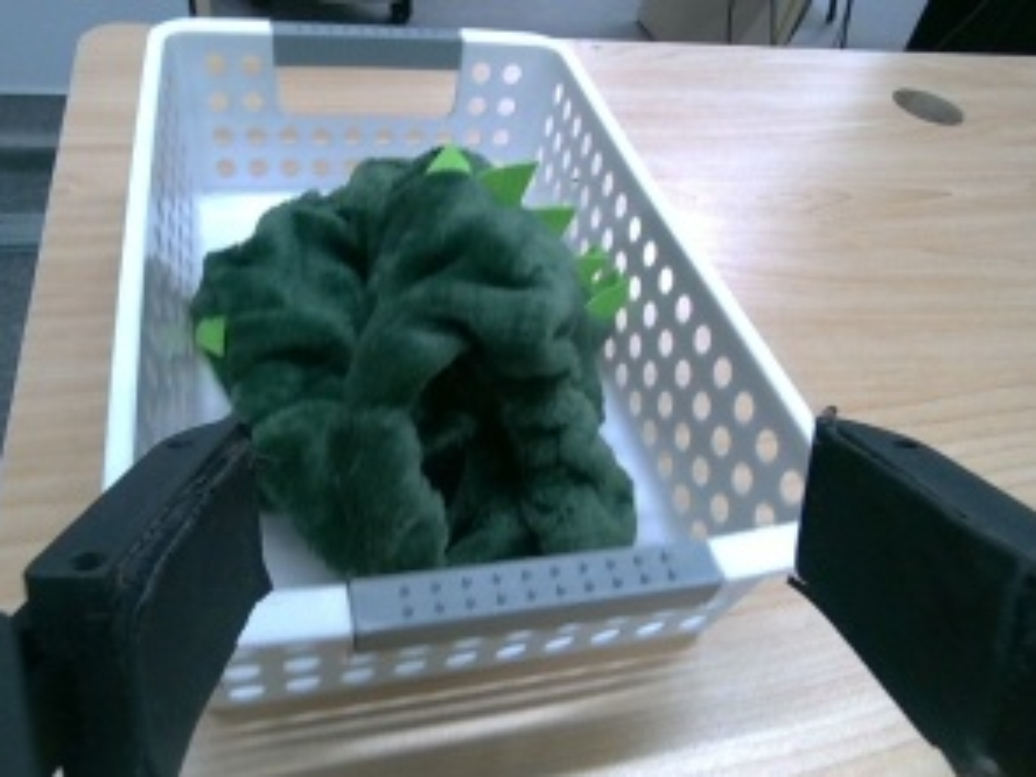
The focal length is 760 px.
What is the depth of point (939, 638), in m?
0.075
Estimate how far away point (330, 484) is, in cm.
20.2
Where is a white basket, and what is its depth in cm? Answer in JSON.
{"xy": [705, 428], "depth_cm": 23.8}
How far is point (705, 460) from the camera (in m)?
0.239
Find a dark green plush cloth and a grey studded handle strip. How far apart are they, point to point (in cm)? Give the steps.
Dark green plush cloth: at (407, 365), depth ≈ 18.2 cm
Grey studded handle strip: at (418, 607), depth ≈ 15.0 cm
Difference in the image plane ≈ 5.0 cm
Depth difference = 18.2 − 15.0 = 3.2 cm
Distance = √(difference in the image plane² + depth difference²) = √(5.0² + 3.2²) = 5.9 cm
